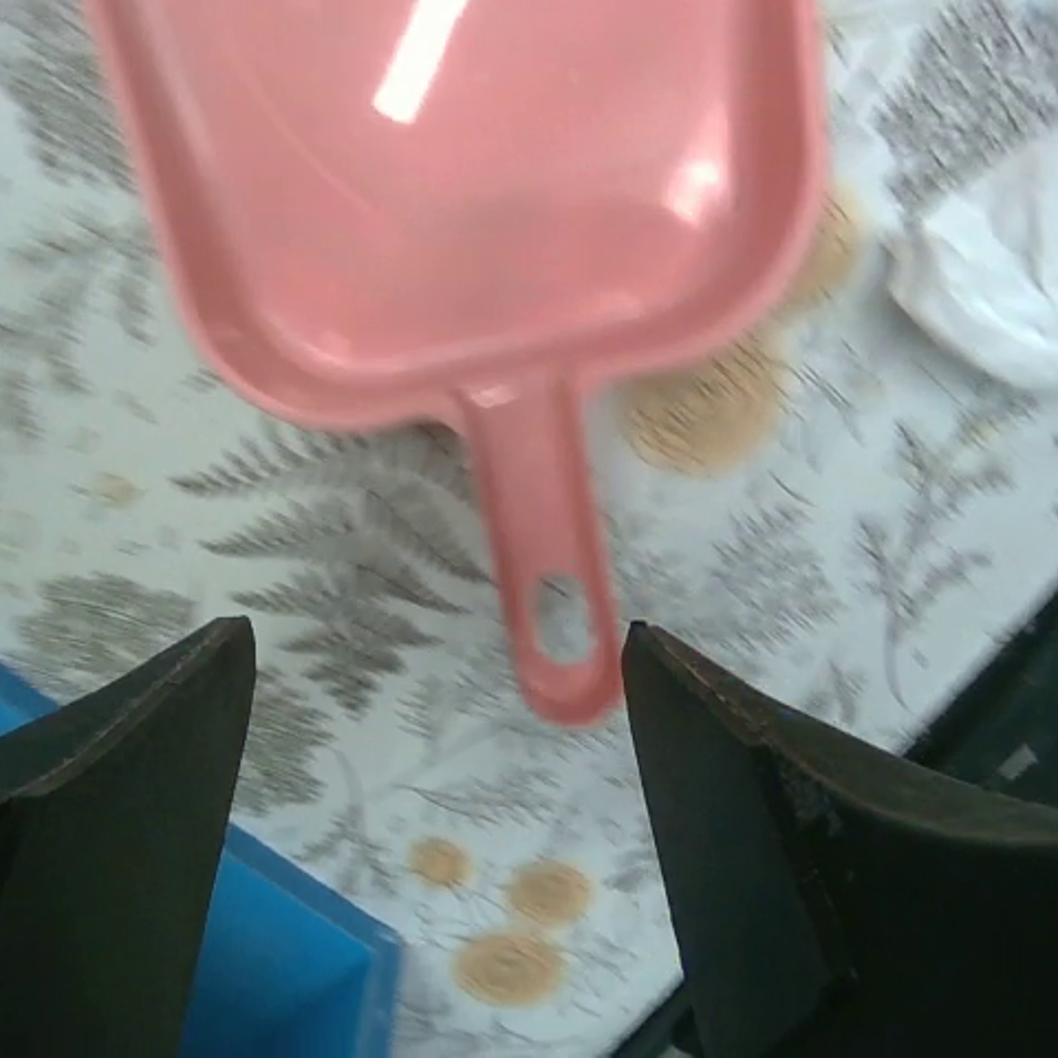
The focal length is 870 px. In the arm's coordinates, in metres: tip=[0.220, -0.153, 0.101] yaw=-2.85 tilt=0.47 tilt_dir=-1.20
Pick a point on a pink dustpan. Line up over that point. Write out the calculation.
Pink dustpan: at (455, 210)
Going straight down, the gripper lands at: (454, 473)
Offset right in the picture ≈ 0.000 m
Offset up in the picture ≈ 0.066 m
Picture right, in the arm's axes = (cos(yaw), sin(yaw)) = (cos(-2.85), sin(-2.85)) = (-0.958, -0.287)
Picture up, in the arm's axes = (-sin(yaw), cos(yaw)) = (0.287, -0.958)
Move = offset right × picture right + offset up × picture up = 0.000 × (-0.958, -0.287) + 0.066 × (0.287, -0.958) = (0.019, -0.063) m
Goal = tip + move = (0.220, -0.153) + (0.019, -0.063) = (0.239, -0.216) m
Length of the move = √(0.019² + (-0.063)²) = 0.066 m
Lined up to begin with (within 0.02 m)? 0.066 ≥ 0.02, so no
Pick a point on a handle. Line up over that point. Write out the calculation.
Handle: at (523, 430)
Going straight down, the gripper lands at: (454, 473)
Offset right in the picture ≈ 0.017 m
Offset up in the picture ≈ 0.021 m
Picture right, in the arm's axes = (cos(yaw), sin(yaw)) = (cos(-2.85), sin(-2.85)) = (-0.958, -0.287)
Picture up, in the arm's axes = (-sin(yaw), cos(yaw)) = (0.287, -0.958)
Move = offset right × picture right + offset up × picture up = 0.017 × (-0.958, -0.287) + 0.021 × (0.287, -0.958) = (-0.010, -0.025) m
Goal = tip + move = (0.220, -0.153) + (-0.010, -0.025) = (0.210, -0.178) m
Length of the move = √((-0.010)² + (-0.025)²) = 0.027 m
Lined up to begin with (within 0.02 m)? 0.027 ≥ 0.02, so no
